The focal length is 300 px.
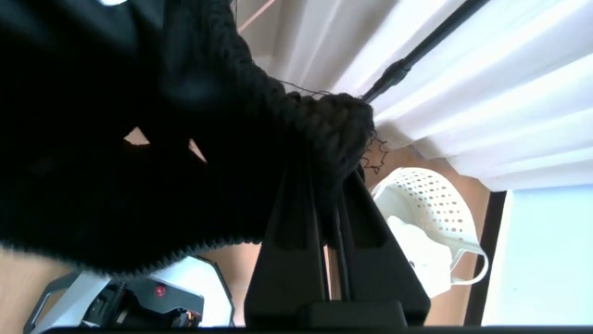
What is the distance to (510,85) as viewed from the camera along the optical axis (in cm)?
74.7

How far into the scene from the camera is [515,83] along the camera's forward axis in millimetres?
733

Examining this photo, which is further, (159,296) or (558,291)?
(558,291)

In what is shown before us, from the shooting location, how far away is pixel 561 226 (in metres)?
1.12

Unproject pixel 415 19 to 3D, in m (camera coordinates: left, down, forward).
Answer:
(-0.277, -0.345, 0.691)

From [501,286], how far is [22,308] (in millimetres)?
1783

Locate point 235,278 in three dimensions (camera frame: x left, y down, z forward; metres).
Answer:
(0.229, 0.423, 1.163)

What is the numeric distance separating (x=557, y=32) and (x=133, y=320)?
4.138 ft

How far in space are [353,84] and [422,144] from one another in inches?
19.90

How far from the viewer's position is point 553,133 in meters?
0.91

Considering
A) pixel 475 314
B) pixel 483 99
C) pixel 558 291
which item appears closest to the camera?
pixel 483 99

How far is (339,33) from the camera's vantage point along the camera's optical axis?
850 millimetres

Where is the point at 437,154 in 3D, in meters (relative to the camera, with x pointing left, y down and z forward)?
(-0.647, -0.065, 1.370)

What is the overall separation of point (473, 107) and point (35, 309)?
4.680 ft

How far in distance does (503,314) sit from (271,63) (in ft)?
4.43

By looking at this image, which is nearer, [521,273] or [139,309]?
[139,309]

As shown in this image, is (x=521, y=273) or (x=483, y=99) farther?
(x=521, y=273)

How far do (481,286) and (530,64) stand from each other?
105.0 cm

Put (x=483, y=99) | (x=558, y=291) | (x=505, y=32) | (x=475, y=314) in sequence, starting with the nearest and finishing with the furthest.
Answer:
(x=505, y=32), (x=483, y=99), (x=558, y=291), (x=475, y=314)

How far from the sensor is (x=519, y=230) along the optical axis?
1.28 m

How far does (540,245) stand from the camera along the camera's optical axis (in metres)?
1.18

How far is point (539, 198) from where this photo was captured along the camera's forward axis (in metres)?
1.25

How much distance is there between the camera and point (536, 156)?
107.3 cm
